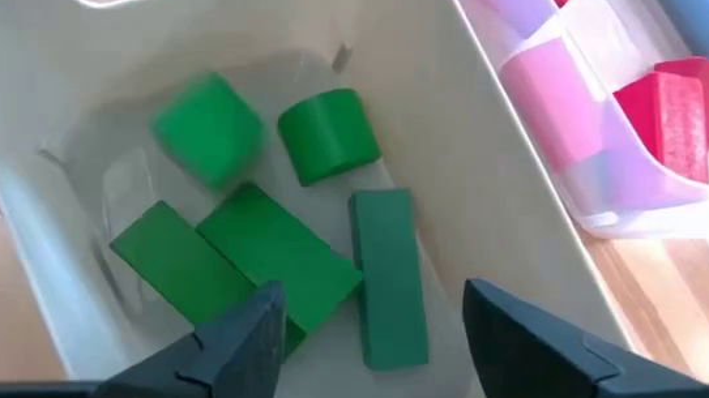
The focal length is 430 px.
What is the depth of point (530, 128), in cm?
21.4
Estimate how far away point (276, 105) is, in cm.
19.0
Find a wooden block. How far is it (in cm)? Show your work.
Location: (392, 316)
Endpoints: (381, 191), (397, 367)
Size in the image = sqrt((397 - 381)**2 + (367 - 191)**2) = 177 px
Real size ~ 7.2 cm
Depth = focal length * real size / size in the image = 430 * 7.2 / 177 = 17.5 cm
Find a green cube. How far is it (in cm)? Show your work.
Location: (206, 127)
Endpoints: (180, 163), (244, 101)
Size in the image = sqrt((244 - 180)**2 + (163 - 101)**2) = 89 px
Real size ~ 3.3 cm
Depth = focal length * real size / size in the image = 430 * 3.3 / 89 = 15.9 cm
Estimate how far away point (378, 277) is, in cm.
17.4
